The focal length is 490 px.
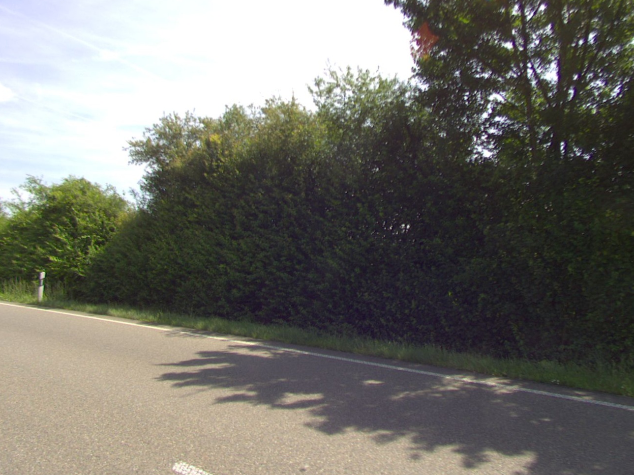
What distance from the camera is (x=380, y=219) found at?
33.9 ft

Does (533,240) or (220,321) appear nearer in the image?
(533,240)

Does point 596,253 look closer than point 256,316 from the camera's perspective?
Yes

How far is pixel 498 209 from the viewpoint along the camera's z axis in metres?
9.60

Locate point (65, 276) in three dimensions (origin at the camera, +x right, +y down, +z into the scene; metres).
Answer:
(-9.32, 1.42, 17.93)

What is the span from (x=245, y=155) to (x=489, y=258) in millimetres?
7200

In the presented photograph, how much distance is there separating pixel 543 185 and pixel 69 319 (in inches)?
411

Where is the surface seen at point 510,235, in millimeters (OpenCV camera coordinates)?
(3331, -31, 8546)

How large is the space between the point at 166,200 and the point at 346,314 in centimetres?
852

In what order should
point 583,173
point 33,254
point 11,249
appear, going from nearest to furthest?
point 583,173 < point 33,254 < point 11,249

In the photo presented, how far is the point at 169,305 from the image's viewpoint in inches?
557

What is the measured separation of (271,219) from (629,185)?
7389 millimetres

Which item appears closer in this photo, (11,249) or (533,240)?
(533,240)

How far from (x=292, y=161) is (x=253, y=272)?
110 inches

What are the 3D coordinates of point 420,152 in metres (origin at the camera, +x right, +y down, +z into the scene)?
(2.18, -1.74, 10.46)

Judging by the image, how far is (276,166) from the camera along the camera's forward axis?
12333 mm

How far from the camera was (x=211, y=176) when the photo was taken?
1378 centimetres

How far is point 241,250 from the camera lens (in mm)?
12506

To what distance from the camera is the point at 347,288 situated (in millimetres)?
10276

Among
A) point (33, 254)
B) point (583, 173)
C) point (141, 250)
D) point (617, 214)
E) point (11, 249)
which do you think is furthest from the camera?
point (11, 249)

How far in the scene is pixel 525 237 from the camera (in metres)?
8.23

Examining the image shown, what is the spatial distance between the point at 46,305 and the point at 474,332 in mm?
12323

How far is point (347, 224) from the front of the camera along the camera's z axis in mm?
10484
